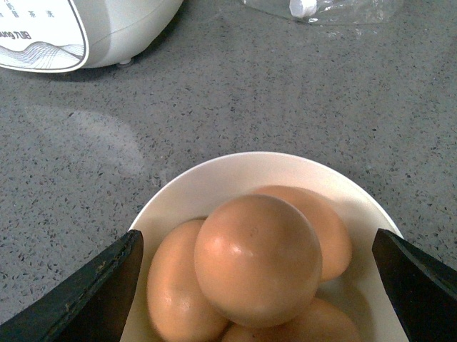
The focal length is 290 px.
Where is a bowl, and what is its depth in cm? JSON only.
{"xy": [226, 177], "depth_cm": 14.3}
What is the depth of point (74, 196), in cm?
19.8
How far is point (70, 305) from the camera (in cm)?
6.4
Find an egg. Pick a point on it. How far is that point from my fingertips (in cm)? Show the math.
Where the fingertips would meet: at (251, 238), depth: about 10.0 cm
Egg: at (258, 256), depth: about 7.8 cm
Forward = object depth - fingertip depth = 7.8 - 10.0 = -2.2 cm
Right of the fingertips: about 0.0 cm
Down from the fingertips: about 0.0 cm
Total distance = sqrt(forward^2 + right^2 + down^2) = sqrt((-2.2)^2 + 0.0^2 + 0.0^2) = 2.2 cm
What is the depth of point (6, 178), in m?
0.214
